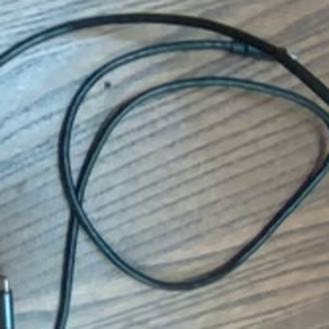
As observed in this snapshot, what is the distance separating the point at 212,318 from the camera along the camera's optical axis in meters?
0.362

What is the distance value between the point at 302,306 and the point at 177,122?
13.0 cm

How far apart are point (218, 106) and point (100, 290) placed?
11.8cm

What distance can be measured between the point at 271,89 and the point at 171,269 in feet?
0.369

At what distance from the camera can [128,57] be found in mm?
340

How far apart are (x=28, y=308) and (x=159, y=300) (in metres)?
0.073

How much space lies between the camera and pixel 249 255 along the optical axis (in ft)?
1.207

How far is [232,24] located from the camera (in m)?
0.360

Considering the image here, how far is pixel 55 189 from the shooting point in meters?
0.329

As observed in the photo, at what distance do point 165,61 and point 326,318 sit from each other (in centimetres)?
17.5

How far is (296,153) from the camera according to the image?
376 millimetres

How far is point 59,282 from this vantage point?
1.088 feet

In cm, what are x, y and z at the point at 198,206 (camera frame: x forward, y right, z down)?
(35.7, 1.7, 2.3)

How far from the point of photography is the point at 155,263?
350mm

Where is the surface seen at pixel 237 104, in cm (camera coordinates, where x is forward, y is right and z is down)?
(36.3, 3.8, -3.2)

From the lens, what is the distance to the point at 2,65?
318mm

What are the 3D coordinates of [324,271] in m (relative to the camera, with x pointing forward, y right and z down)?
(0.385, 0.089, 0.062)
